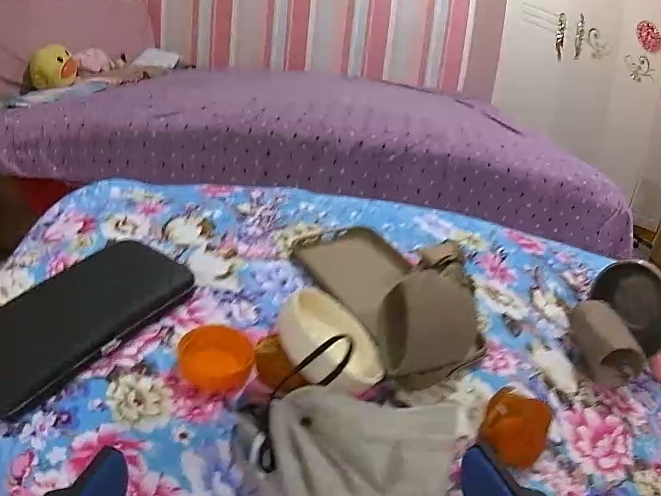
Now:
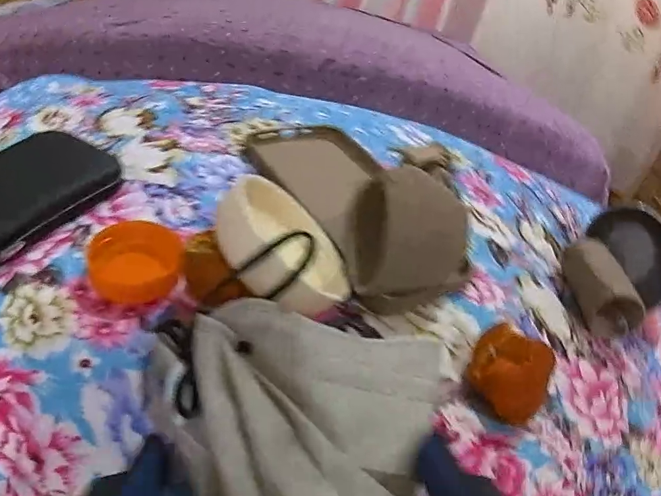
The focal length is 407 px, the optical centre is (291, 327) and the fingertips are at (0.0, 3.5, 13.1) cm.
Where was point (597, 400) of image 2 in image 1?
[601, 442]
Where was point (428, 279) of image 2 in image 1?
[445, 360]
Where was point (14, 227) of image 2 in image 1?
[111, 328]
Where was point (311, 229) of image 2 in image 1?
[351, 328]
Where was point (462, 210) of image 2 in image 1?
[471, 300]
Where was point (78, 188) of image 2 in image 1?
[161, 295]
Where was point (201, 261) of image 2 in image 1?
[269, 359]
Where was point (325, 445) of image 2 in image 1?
[367, 489]
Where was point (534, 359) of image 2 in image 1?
[533, 415]
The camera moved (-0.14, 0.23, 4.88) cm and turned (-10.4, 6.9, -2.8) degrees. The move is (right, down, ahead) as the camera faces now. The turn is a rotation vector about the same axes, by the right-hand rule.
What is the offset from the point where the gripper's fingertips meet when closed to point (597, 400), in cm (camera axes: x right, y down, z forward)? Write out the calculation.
Match in image 1: (601, 442)
Lens distortion: too large to triangulate
Depth ≈ 16.7 cm
Right of the camera ≈ 16.1 cm
Down from the camera ≈ 3.8 cm
From the fingertips = (right, down, depth) - fingertips = (16.1, 3.8, 16.7) - (0.0, 3.5, 13.1) = (16.1, 0.3, 3.6) cm
Would the fingertips close on that exact spot? no
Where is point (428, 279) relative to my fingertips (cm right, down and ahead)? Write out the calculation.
Match in image 1: (445, 360)
Lens distortion: too large to triangulate
Depth ≈ 17.0 cm
Right of the camera ≈ 6.0 cm
Down from the camera ≈ -2.1 cm
From the fingertips = (right, down, depth) - fingertips = (6.0, -2.1, 17.0) - (0.0, 3.5, 13.1) = (6.0, -5.6, 3.9) cm
Would the fingertips close on that exact spot? no
